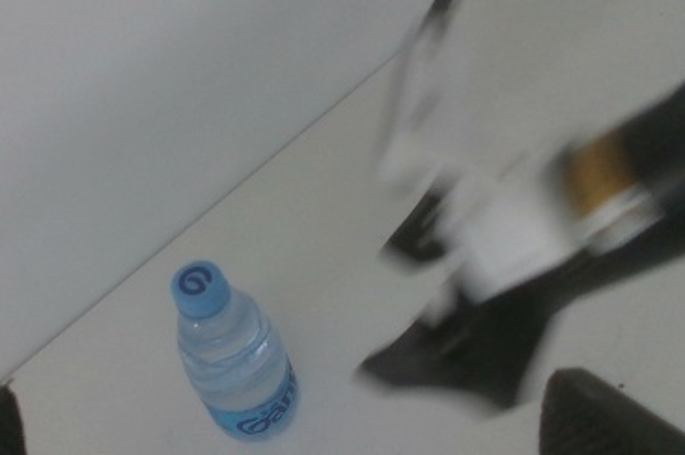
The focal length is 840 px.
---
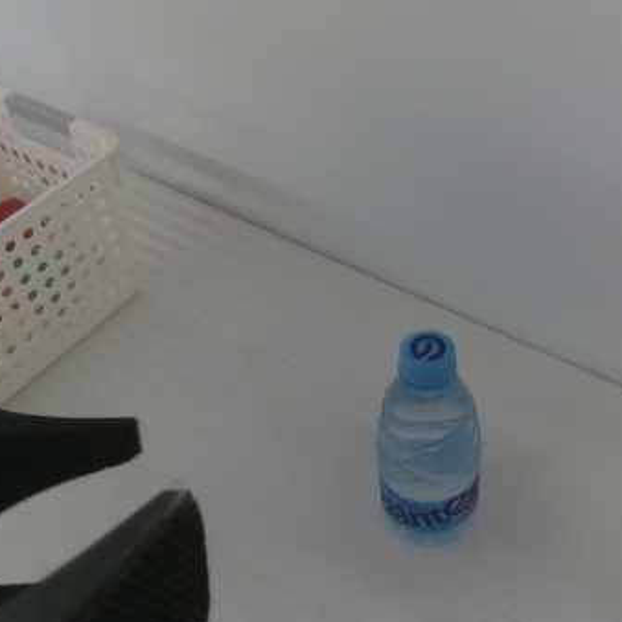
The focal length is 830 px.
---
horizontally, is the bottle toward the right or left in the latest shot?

right

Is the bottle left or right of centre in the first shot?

left

